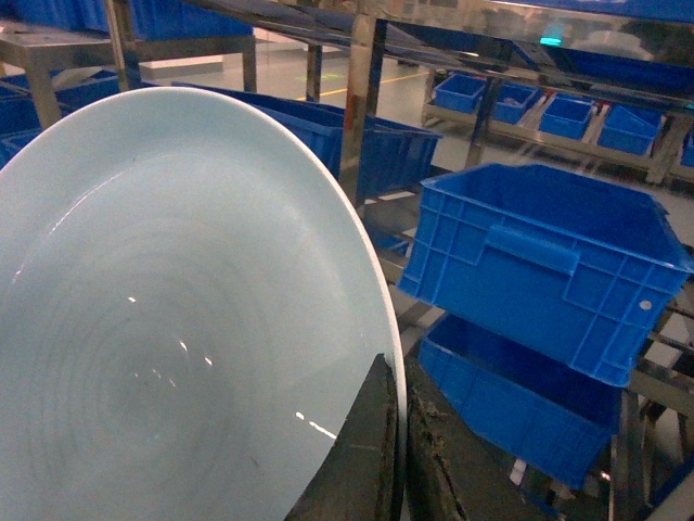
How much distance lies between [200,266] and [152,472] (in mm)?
61

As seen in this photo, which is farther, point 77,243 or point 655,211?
point 655,211

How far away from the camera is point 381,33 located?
649 mm

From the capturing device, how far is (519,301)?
0.56 metres

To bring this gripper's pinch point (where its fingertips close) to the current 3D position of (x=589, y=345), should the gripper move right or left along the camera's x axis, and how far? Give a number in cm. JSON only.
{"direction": "right", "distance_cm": 28.1}

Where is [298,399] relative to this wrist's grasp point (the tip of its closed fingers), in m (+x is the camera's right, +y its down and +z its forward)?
(-0.023, 0.011, 0.011)

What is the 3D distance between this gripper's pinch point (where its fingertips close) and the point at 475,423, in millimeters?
986

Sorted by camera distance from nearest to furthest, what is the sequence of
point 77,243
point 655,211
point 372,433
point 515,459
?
point 372,433 → point 77,243 → point 655,211 → point 515,459

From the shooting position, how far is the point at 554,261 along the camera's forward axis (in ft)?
1.64

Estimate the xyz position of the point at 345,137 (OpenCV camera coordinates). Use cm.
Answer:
(-1.2, -22.4, 73.3)

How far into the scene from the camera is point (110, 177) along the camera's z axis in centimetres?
14.3

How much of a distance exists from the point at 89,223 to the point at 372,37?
602 millimetres

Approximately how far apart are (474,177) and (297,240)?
2.327ft

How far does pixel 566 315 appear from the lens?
1.746ft

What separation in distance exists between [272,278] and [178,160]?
0.168ft

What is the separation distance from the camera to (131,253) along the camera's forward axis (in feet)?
0.46

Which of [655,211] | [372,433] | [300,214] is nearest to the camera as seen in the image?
[372,433]

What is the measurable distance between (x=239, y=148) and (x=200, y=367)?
6.5 centimetres

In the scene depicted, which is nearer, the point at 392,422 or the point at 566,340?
the point at 392,422

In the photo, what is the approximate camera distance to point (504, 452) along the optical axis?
99.7cm

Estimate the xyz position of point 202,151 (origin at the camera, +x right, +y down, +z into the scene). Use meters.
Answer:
(-0.045, -0.036, 0.131)

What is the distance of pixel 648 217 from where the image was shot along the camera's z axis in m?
0.81

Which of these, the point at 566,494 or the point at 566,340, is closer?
the point at 566,340

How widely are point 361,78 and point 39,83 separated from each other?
93.9 cm

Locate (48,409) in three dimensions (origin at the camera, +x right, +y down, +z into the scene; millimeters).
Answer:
(-96, 44, 137)

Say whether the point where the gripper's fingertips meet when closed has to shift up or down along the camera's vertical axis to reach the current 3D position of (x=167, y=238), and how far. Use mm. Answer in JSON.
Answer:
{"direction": "up", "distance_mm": 33}

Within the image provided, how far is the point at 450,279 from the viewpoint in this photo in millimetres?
599
